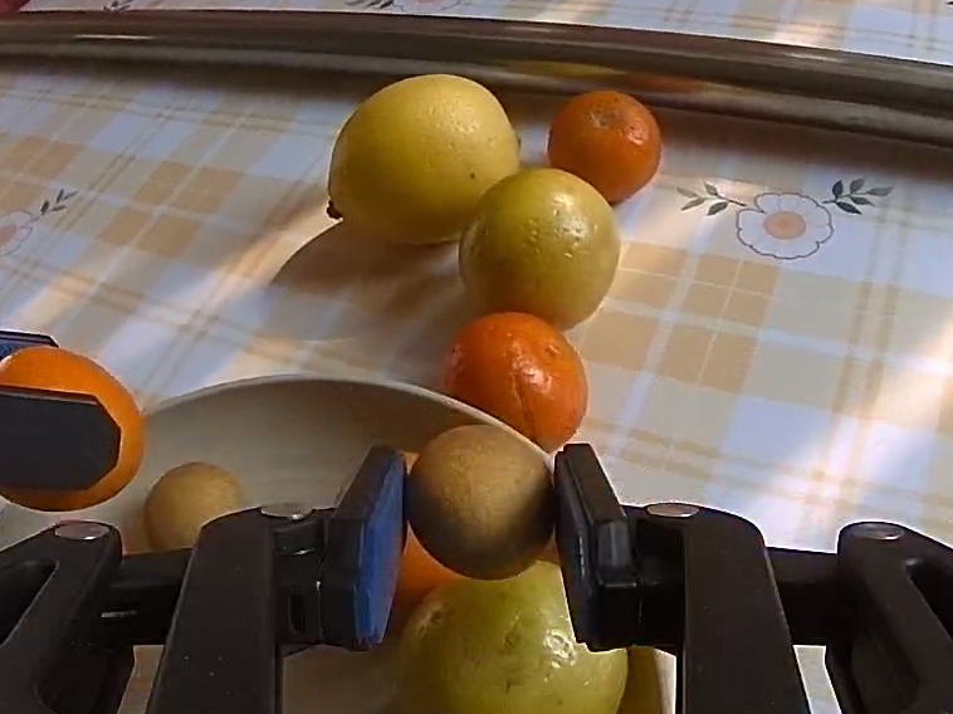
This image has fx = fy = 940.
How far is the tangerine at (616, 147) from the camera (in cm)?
30.5
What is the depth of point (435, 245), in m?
0.315
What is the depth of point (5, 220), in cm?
38.6
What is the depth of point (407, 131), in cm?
28.5
